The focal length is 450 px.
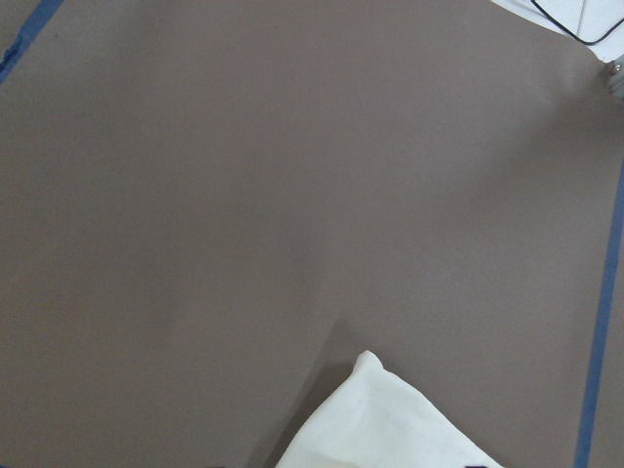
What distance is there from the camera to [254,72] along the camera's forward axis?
0.286 meters

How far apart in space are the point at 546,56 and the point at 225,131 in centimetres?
25.9

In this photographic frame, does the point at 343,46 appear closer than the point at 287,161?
No

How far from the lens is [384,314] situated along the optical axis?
10.47 inches

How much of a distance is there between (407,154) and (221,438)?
201 mm

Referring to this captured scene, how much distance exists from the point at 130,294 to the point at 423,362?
0.167 meters

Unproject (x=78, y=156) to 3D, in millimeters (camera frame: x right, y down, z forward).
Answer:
(-127, -44, 246)

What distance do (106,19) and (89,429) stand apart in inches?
9.02

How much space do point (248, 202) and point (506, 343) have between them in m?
0.180

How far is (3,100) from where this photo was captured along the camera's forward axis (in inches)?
9.59

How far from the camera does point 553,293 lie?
29.8 centimetres

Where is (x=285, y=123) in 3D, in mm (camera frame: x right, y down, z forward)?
(-17, -70, 282)

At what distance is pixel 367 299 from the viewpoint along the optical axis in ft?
0.871

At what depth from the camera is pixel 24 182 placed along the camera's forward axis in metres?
0.236

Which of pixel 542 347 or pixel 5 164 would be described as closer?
pixel 5 164

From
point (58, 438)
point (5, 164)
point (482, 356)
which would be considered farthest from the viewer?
point (482, 356)

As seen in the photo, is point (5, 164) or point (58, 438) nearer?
point (58, 438)

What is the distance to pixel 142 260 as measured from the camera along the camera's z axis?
240 millimetres

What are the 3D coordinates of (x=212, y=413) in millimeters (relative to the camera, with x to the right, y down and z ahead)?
(-51, 90, 229)

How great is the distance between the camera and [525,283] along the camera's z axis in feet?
0.967

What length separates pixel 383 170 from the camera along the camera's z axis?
0.953 ft

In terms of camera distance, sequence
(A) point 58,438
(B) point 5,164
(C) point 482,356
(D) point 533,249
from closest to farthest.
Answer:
(A) point 58,438 → (B) point 5,164 → (C) point 482,356 → (D) point 533,249

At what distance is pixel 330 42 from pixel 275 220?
0.435 ft
